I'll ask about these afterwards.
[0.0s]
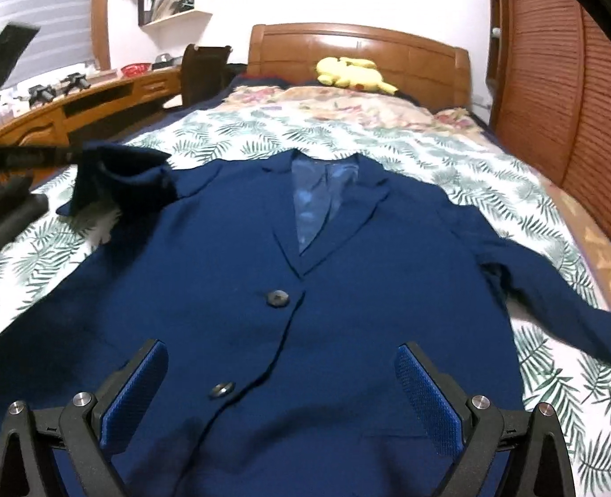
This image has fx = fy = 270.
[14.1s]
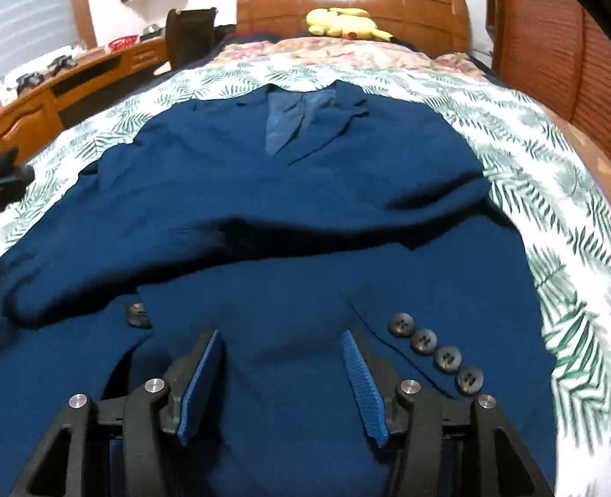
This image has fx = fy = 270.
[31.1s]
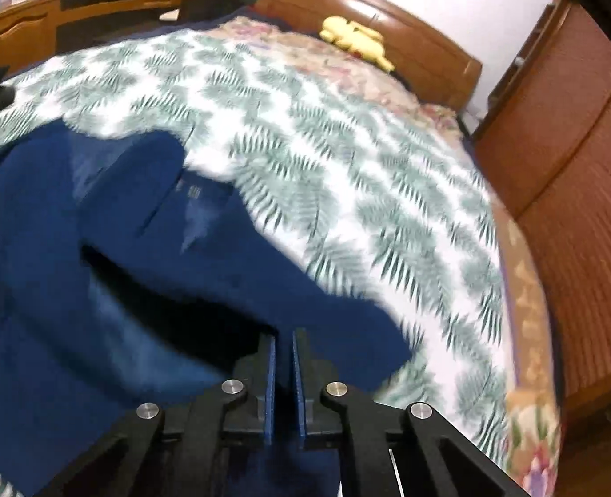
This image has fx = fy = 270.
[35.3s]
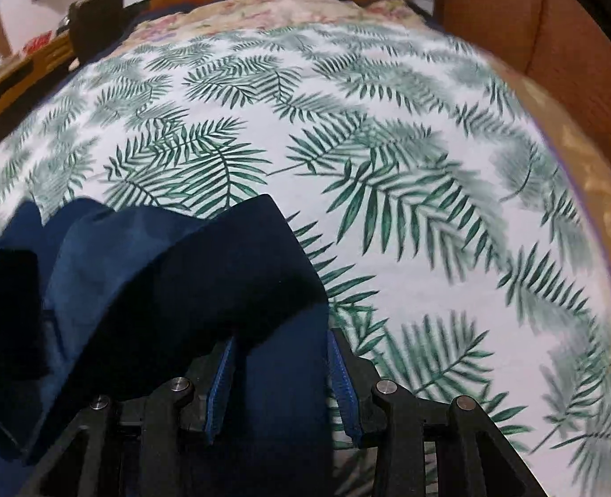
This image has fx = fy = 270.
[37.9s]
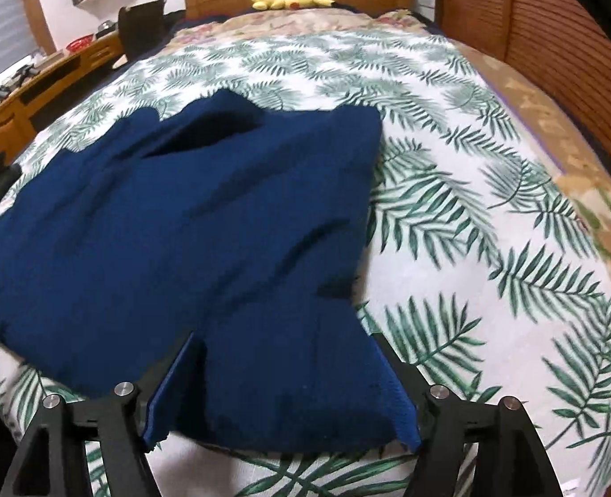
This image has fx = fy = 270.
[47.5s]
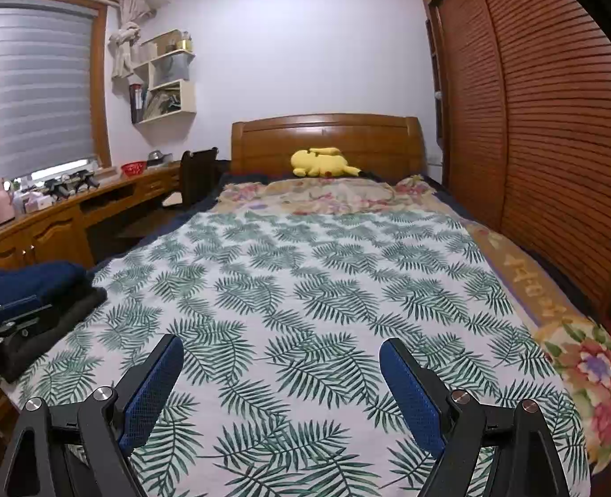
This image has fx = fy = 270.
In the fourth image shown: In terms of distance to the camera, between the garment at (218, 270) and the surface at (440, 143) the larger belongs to the surface at (440, 143).
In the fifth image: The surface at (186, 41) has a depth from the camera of 104.3 cm.
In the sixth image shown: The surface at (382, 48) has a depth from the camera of 166.2 cm.
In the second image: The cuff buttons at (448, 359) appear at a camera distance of 10.5 cm.
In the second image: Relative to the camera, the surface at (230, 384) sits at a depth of 9.8 cm.
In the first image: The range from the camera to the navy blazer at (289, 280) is 25.2 cm.
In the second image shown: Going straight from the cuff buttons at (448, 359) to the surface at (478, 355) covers 1.9 cm.
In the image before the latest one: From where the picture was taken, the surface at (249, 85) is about 41.2 cm away.
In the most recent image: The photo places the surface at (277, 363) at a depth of 41.5 cm.
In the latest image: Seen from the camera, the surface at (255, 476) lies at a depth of 21.4 cm.
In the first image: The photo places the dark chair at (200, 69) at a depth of 109.2 cm.
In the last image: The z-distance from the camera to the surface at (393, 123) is 183.8 cm.
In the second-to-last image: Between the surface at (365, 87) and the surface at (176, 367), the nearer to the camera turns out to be the surface at (176, 367).
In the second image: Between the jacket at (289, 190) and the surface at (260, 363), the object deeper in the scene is the jacket at (289, 190).
